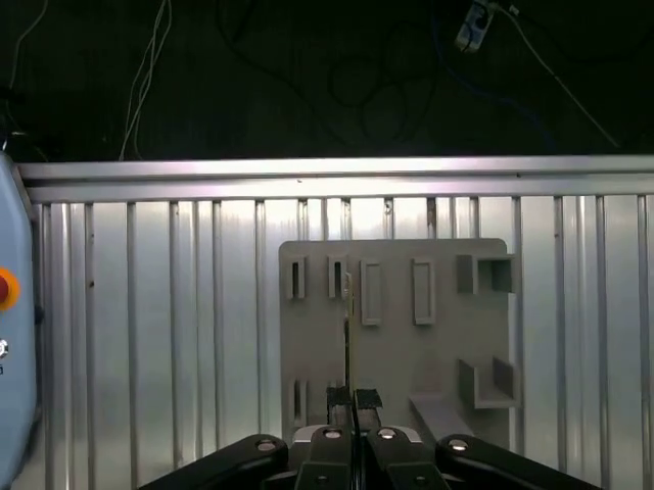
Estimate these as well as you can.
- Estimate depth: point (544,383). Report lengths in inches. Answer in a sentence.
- Relative to the camera, point (544,383) sits at a depth of 14.7 in.
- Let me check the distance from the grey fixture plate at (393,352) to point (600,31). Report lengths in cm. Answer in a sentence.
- Between the grey fixture plate at (393,352) and point (600,31), the distance is 136.9 cm.
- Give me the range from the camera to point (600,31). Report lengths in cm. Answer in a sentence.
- The distance from the camera to point (600,31) is 120.9 cm.
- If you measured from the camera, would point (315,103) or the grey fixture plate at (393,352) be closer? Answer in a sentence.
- Between point (315,103) and the grey fixture plate at (393,352), the one closer to the camera is the grey fixture plate at (393,352).
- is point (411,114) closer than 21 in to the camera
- no
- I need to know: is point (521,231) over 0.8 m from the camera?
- no
